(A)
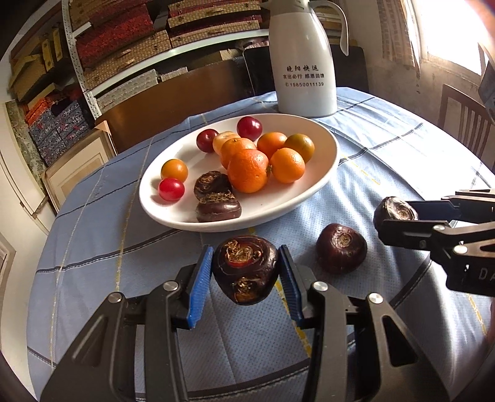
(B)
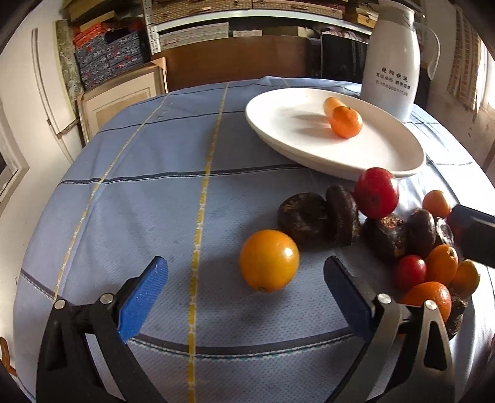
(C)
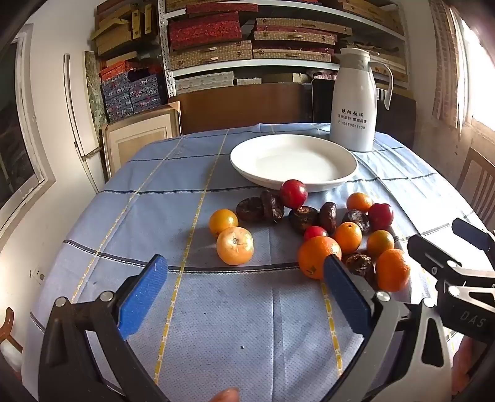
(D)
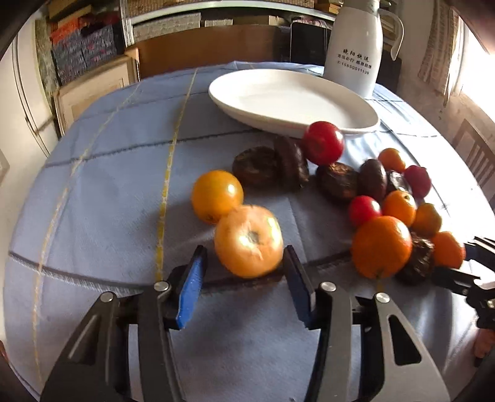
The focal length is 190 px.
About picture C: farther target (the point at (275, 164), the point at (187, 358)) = the point at (275, 164)
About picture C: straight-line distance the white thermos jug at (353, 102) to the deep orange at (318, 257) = 43 cm
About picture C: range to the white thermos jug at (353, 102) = 38 cm
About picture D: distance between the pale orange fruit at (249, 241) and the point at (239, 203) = 4 cm
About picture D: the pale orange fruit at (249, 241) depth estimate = 10 cm
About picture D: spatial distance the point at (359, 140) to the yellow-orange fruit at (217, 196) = 22 cm
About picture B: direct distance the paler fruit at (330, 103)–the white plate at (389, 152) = 11 cm
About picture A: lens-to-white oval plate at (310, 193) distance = 14 cm
